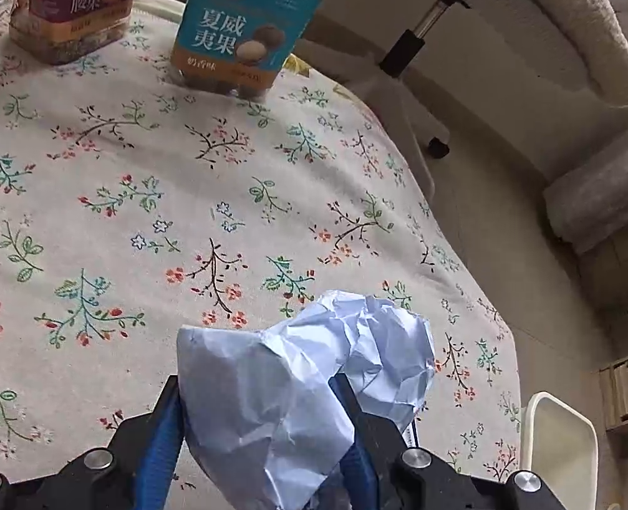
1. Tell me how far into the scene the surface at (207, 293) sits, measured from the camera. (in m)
about 0.216 meters
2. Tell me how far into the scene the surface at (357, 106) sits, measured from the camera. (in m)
about 0.408 meters
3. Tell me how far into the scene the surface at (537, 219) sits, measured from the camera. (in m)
about 1.319 meters
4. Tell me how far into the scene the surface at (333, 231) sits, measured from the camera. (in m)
about 0.293 meters
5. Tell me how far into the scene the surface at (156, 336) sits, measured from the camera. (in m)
about 0.188 meters
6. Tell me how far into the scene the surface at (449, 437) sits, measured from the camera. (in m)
about 0.255 meters
